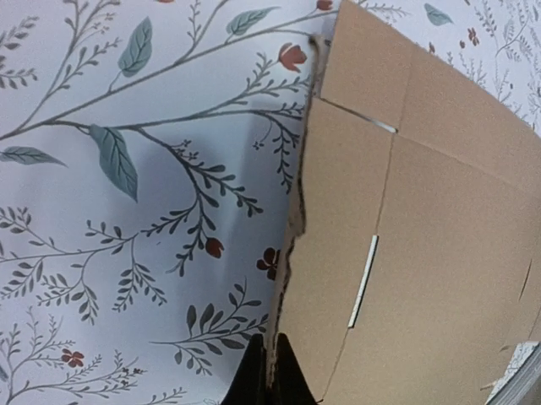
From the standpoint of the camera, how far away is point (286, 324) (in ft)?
0.47

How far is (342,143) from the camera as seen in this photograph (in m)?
0.14

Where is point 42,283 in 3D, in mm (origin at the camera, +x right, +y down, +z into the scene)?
(-115, 44, 112)

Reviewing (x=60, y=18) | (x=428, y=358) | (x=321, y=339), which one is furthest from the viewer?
(x=428, y=358)

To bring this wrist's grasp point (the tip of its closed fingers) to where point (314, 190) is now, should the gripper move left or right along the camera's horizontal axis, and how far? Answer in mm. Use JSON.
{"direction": "right", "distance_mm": 23}

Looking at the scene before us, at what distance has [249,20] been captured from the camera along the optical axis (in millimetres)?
126

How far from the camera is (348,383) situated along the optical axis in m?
0.16

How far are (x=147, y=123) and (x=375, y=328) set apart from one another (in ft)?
0.57

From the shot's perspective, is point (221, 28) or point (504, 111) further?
point (504, 111)

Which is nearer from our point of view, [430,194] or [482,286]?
[430,194]

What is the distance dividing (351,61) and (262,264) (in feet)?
0.39

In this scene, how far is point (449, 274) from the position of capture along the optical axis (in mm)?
176

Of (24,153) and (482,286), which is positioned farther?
(482,286)

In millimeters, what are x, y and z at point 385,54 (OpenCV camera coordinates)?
(69, -84, 145)

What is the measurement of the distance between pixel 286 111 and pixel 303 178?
0.111 feet

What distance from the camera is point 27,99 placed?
0.10m

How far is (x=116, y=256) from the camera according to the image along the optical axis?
0.12 m

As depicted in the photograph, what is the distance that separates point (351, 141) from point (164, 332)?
0.457 feet

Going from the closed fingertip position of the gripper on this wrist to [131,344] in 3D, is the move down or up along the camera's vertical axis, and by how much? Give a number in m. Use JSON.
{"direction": "down", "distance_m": 0.025}

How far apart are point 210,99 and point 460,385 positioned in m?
0.34

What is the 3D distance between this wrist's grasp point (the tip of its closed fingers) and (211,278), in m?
0.05

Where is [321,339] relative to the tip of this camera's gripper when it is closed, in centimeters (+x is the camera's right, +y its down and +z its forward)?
(3.1, 2.9, 5.9)

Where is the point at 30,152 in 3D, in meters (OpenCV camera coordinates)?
(-0.114, -0.022, 0.105)

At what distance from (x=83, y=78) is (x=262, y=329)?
15.8 cm

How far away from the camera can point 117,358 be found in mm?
126

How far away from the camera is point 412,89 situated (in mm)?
152

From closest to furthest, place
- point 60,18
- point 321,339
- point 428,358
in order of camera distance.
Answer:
point 60,18 → point 321,339 → point 428,358
